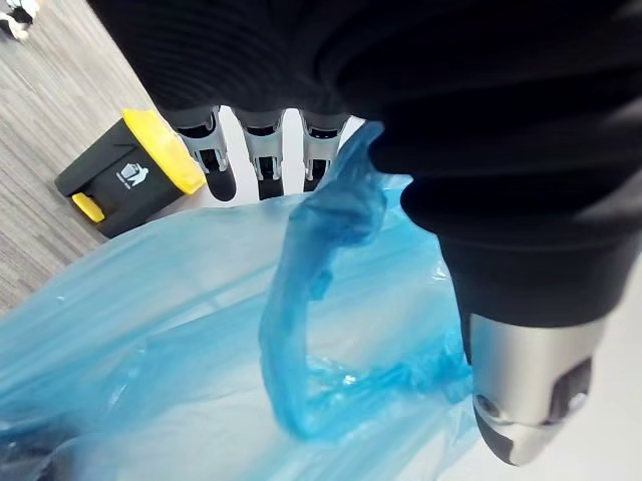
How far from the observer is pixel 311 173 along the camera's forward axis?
0.574ft

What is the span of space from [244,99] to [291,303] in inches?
4.30

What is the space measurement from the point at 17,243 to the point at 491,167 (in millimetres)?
1133

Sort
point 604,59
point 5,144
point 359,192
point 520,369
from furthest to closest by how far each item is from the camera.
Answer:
point 5,144, point 359,192, point 520,369, point 604,59

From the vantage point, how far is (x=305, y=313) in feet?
0.583

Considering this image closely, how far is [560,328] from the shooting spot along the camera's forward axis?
0.062 metres

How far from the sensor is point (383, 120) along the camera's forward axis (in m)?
0.061

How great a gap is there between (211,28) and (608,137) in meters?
0.072

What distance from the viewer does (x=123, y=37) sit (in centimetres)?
6.8

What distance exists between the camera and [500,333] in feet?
0.237

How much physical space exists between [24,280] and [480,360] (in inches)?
41.84

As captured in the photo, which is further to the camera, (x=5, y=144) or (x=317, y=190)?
(x=5, y=144)

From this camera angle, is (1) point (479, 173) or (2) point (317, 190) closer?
(1) point (479, 173)

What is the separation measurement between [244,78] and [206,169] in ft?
0.302

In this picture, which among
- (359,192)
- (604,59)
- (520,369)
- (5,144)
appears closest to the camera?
(604,59)

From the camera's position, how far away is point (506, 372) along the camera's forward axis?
0.074 meters

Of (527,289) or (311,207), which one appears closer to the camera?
(527,289)

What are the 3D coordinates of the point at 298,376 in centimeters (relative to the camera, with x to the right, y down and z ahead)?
(-1.8, 7.3, 17.6)

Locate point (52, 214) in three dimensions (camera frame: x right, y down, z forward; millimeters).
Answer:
(-857, -108, 939)

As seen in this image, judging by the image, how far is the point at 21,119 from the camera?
3.359 feet

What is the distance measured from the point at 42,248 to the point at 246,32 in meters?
1.117

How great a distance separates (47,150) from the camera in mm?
1065

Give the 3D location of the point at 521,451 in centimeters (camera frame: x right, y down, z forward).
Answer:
(5.1, 5.4, 8.1)
